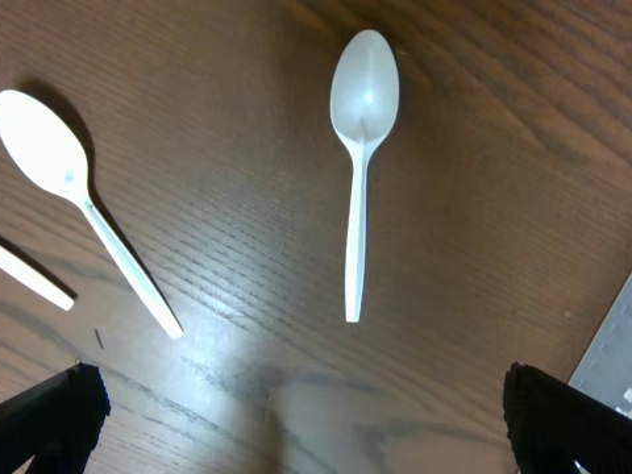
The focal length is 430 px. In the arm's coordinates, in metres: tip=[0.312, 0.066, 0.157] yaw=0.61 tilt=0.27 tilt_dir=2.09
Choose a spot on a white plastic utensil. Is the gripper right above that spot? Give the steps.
White plastic utensil: at (365, 86)
Where the gripper would land: (290, 240)
Offset right in the image: about 0.040 m
Offset up in the image: about 0.089 m
Image right, in the arm's axes = (cos(yaw), sin(yaw)) = (cos(0.61), sin(0.61)) = (0.820, 0.573)
Image up, in the arm's axes = (-sin(yaw), cos(yaw)) = (-0.573, 0.820)
Move = offset right * image right + offset up * image up = 0.040 * (0.820, 0.573) + 0.089 * (-0.573, 0.820) = (-0.018, 0.096) m
Target = tip + move = (0.312, 0.066) + (-0.018, 0.096) = (0.294, 0.162) m
Distance to move = sqrt((-0.018)^2 + 0.096^2) = 0.098 m
Lined up (within 0.02 m)? 0.098 >= 0.02, so no
